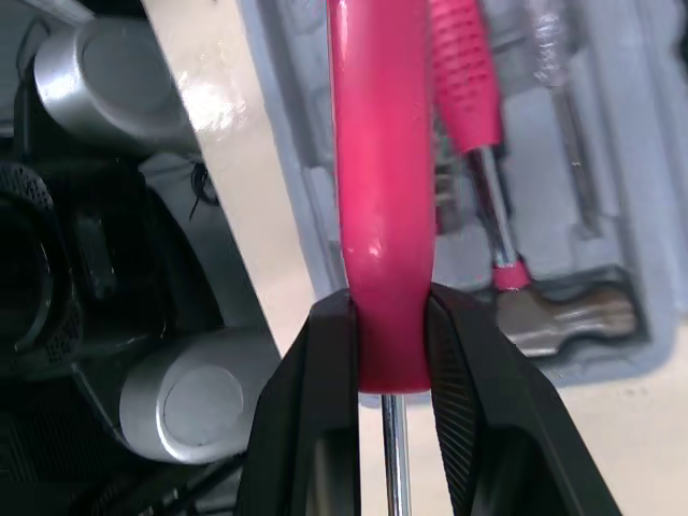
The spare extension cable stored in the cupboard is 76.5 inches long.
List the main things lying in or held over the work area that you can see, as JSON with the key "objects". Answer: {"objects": ["pink-handled tool with a metal shaft", "hammer with a pink grip", "clear-handled tool", "grey moulded tray"]}
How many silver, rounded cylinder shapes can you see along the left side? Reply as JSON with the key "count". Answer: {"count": 2}
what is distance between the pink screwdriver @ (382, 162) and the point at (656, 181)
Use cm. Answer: 11.2cm
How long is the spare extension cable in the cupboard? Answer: 76.5 inches
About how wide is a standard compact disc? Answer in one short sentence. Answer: A standard compact disc is about 12 centimetres across.
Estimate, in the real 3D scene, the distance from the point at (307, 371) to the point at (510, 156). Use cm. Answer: 12.4cm
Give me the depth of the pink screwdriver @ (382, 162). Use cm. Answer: 8.2cm
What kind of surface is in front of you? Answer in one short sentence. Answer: It is a shiny, cream-coloured tabletop.
